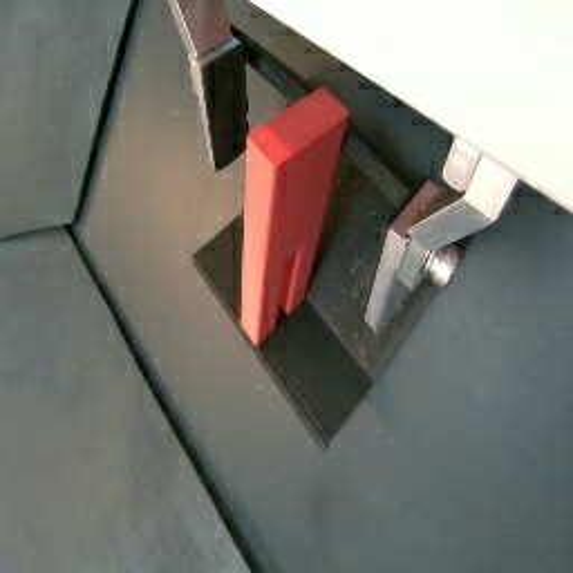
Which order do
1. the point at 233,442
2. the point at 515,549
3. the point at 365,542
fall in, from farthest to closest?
the point at 233,442, the point at 365,542, the point at 515,549

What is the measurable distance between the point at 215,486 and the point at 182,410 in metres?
0.055

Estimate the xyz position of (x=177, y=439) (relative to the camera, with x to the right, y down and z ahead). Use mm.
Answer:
(-85, 96, 289)

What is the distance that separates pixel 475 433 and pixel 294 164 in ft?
0.461

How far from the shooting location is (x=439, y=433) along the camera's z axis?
0.187 meters

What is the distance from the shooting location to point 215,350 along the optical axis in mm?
270

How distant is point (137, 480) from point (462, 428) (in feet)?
0.779

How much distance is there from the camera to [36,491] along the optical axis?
275 mm

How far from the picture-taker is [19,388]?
30.5cm

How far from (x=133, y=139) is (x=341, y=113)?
23.3cm

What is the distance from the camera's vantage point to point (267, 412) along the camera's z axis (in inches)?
9.75

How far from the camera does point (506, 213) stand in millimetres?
163

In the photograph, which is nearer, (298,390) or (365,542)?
(298,390)

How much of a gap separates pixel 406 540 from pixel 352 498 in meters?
0.034

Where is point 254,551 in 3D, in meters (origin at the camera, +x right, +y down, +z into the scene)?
(-0.020, 0.152, 0.265)

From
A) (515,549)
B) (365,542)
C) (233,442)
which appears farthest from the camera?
(233,442)

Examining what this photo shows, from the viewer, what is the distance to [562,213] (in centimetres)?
15.2

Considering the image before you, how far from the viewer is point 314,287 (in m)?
0.212

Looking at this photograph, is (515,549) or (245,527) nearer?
(515,549)

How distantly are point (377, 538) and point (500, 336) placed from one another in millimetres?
116

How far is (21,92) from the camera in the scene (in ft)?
0.995

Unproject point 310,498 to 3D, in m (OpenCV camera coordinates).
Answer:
(0.020, 0.107, 0.234)

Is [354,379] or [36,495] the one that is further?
[36,495]
